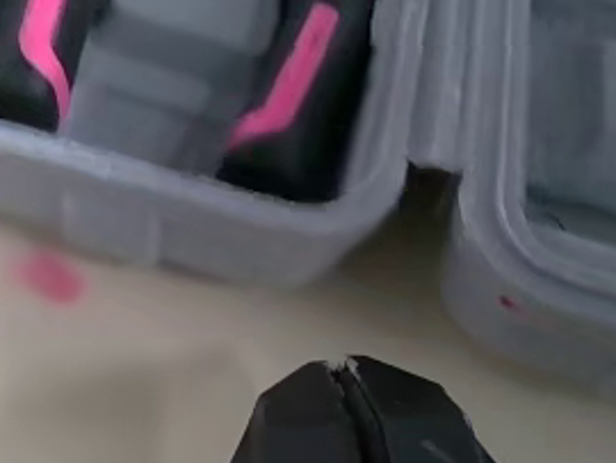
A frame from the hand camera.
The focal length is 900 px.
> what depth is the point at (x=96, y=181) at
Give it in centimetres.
That's 11cm.
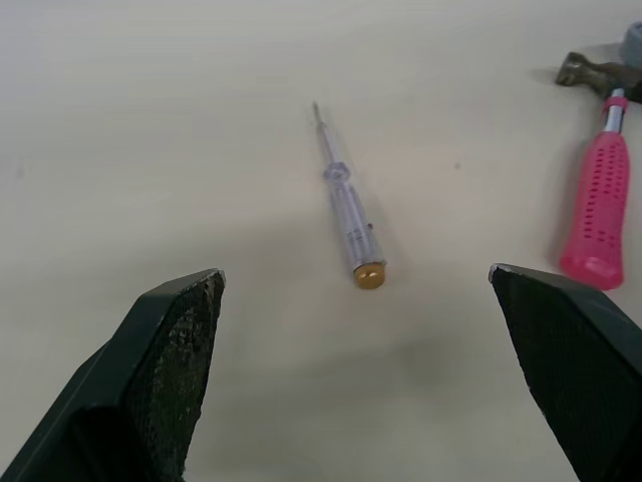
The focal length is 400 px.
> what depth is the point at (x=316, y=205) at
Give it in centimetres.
That's 17cm.
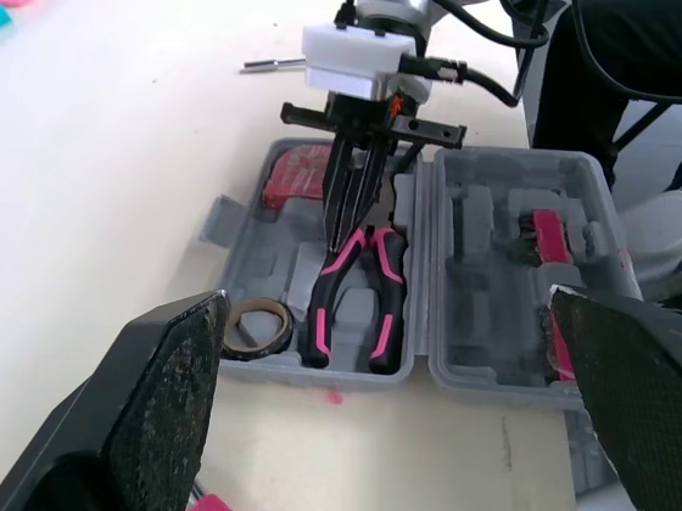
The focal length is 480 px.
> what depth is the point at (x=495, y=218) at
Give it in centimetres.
That's 31cm.
